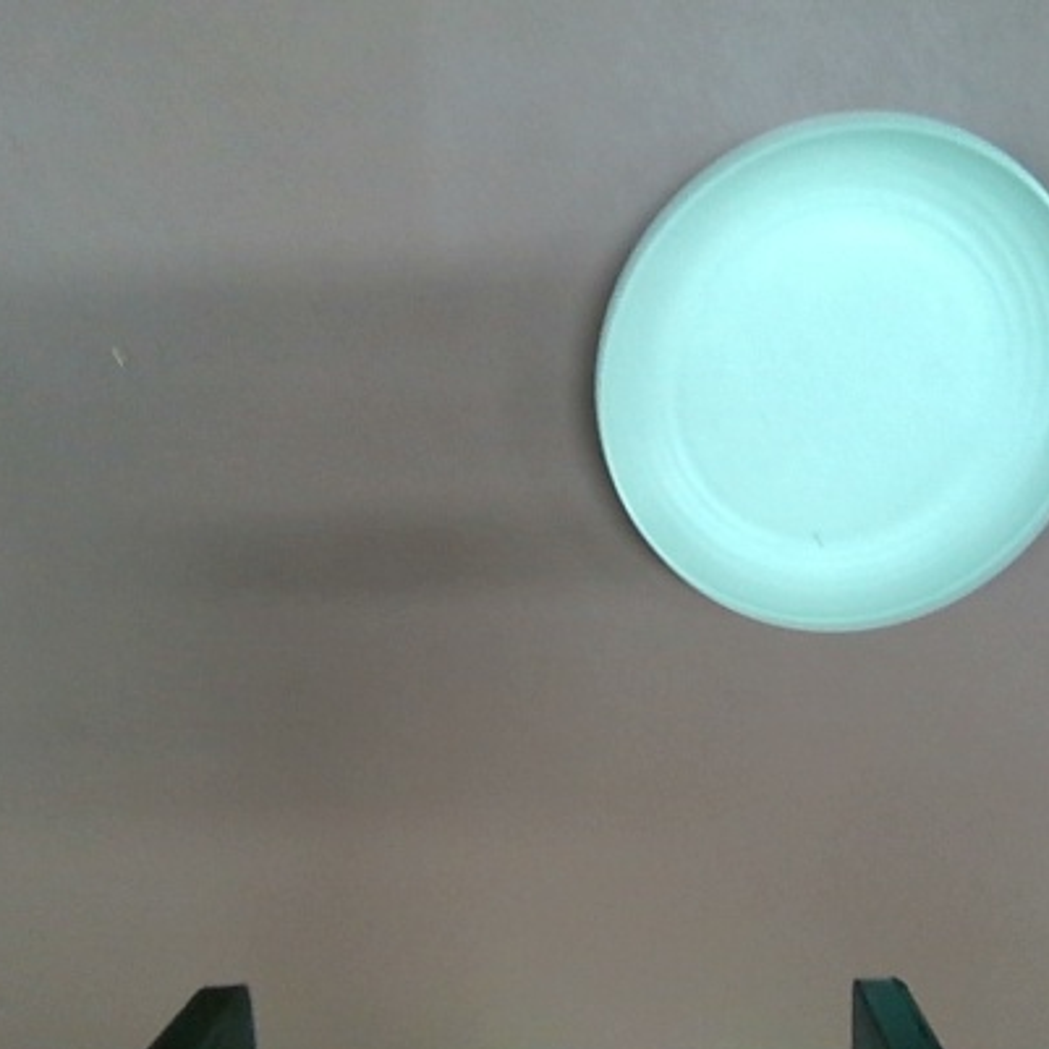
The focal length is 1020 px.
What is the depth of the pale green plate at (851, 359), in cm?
45.3
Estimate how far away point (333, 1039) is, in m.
0.633
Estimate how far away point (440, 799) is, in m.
0.561
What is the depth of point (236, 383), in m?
0.472
